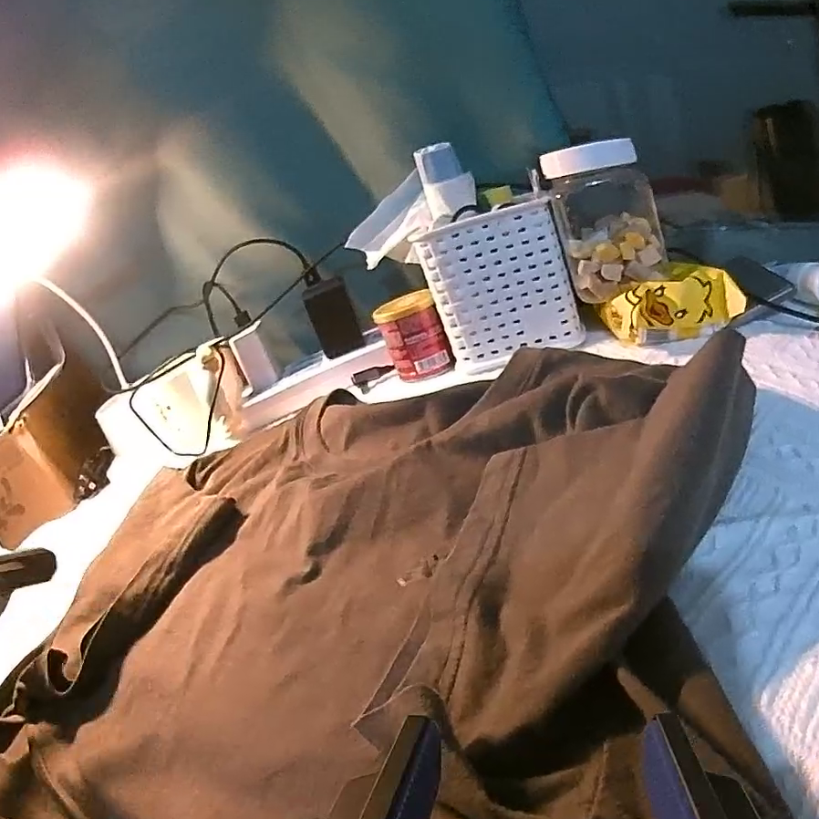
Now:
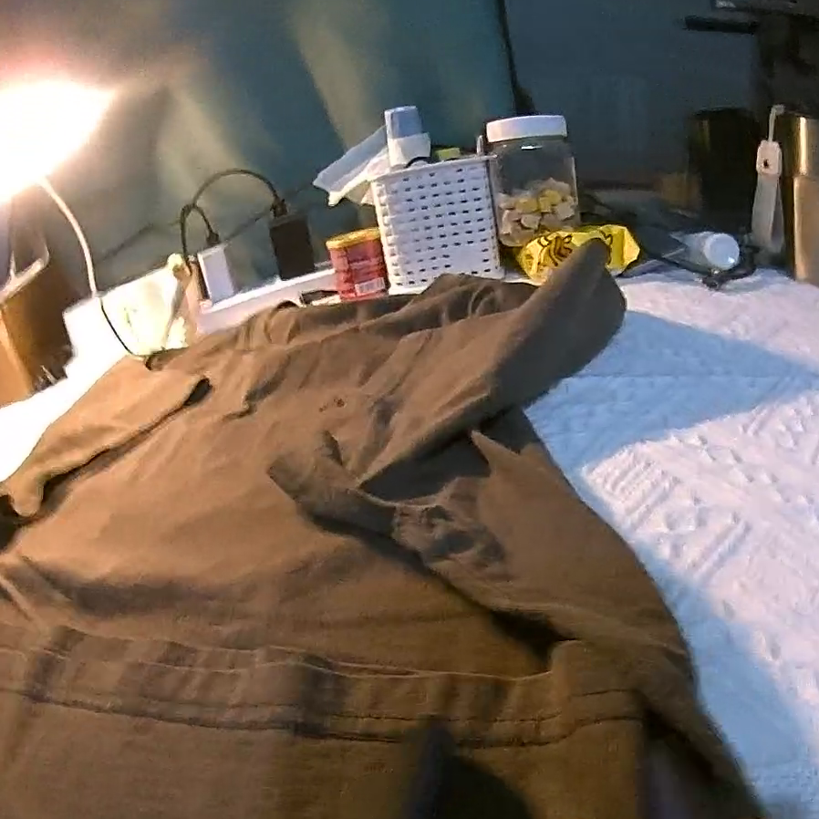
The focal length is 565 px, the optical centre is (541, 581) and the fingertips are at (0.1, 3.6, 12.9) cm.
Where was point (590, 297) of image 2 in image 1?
[730, 416]
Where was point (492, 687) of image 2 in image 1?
out of view
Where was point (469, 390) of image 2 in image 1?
[605, 596]
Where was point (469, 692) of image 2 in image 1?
out of view
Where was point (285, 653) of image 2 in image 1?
out of view
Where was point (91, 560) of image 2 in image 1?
[160, 796]
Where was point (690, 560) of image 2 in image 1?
out of view
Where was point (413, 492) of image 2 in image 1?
[551, 765]
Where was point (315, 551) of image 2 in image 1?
out of view
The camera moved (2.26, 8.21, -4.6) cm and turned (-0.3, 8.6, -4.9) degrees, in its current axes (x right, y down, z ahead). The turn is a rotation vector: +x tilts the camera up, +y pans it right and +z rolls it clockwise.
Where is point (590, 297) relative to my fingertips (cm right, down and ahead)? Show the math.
Match in image 1: (730, 416)
Lens distortion: too large to triangulate
Depth by eye ≈ 25.9 cm
Right of the camera ≈ 2.5 cm
Down from the camera ≈ -14.3 cm
Offset = (right, down, depth) - fingertips = (2.5, -14.3, 25.9) - (0.1, 3.6, 12.9) = (2.4, -17.9, 13.0) cm
Is that point where the fingertips would close? no
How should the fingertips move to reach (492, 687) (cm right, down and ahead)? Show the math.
Match in image 1: out of view, so can't triangulate
Depth by eye ≈ 13.7 cm
Right of the camera = (x - centre x) × depth / focal length = (492 - 541) × 13.7 / 565 = -1.2 cm
Down from the camera = (y - centre y) × depth / focal length = (687 - 581) × 13.7 / 565 = 2.6 cm
Offset = (right, down, depth) - fingertips = (-1.2, 2.6, 13.7) - (0.1, 3.6, 12.9) = (-1.3, -1.0, 0.8) cm
Is that point where the fingertips would close? maybe
